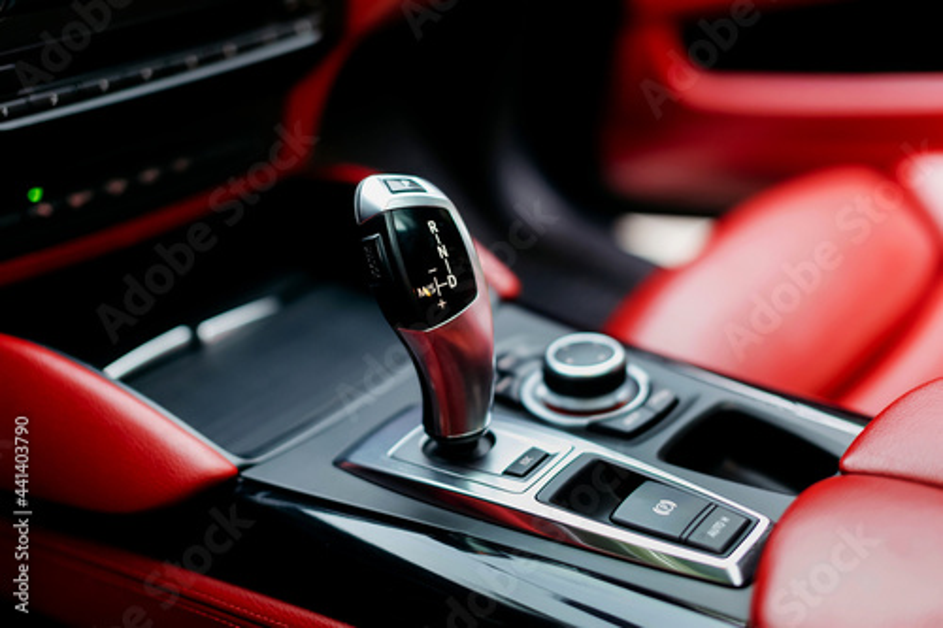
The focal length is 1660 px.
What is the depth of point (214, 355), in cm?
94.4
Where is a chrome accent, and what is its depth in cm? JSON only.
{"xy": [545, 515], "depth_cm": 74.5}
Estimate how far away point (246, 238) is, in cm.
102.4
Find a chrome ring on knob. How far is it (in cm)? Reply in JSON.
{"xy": [579, 421], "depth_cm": 82.0}
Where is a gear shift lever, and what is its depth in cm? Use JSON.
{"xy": [432, 302], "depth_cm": 73.7}
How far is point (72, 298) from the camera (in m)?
0.946
